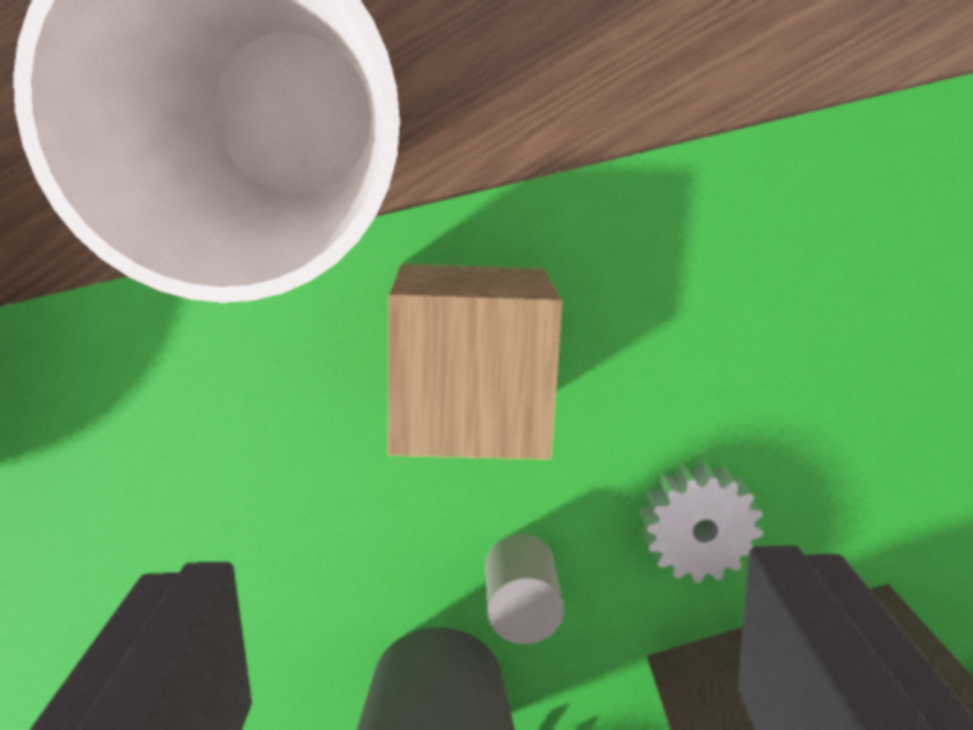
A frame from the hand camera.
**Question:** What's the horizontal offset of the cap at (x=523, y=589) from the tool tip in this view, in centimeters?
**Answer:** Right: 1.2 cm.

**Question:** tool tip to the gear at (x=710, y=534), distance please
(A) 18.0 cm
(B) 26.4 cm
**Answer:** (A)

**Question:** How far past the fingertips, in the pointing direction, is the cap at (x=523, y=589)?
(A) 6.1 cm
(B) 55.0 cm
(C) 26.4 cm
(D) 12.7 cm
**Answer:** (D)

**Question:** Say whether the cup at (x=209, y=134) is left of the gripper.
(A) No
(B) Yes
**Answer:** (B)

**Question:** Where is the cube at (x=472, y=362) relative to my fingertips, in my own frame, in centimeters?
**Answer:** Left: 0.4 cm; up: 0.5 cm; forward: 11.0 cm.

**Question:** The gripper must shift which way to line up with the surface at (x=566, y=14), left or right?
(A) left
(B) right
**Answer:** (B)

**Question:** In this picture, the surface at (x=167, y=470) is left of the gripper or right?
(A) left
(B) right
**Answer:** (A)

